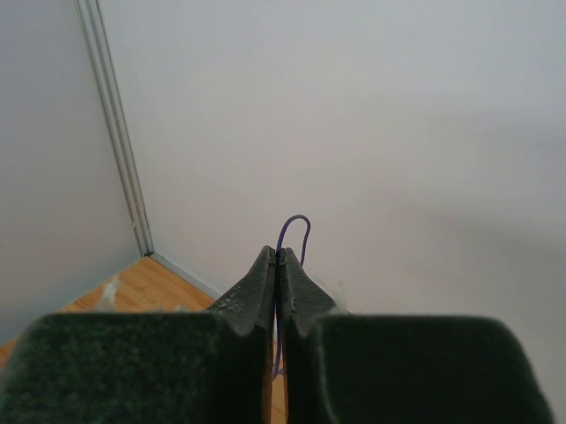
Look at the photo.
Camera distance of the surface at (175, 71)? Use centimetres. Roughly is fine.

about 62 cm

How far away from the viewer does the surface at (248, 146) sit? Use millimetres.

about 587 mm

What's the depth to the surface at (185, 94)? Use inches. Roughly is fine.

about 25 in

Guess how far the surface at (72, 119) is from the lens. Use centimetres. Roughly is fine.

about 73 cm

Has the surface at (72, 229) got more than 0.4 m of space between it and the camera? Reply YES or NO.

YES

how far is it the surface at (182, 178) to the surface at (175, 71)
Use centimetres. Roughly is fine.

about 23 cm

